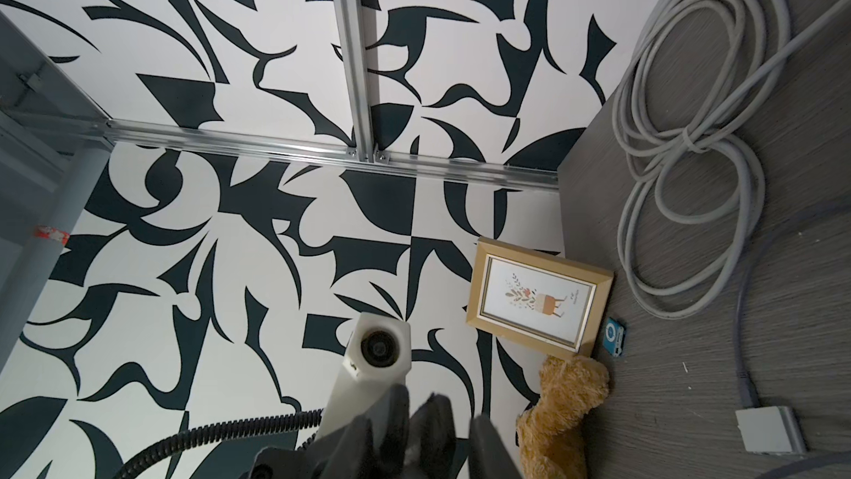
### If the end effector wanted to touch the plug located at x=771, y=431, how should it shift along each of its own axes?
Right 25.2 cm, down 16.2 cm and forward 11.8 cm.

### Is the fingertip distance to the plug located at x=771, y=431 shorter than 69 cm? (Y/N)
Y.

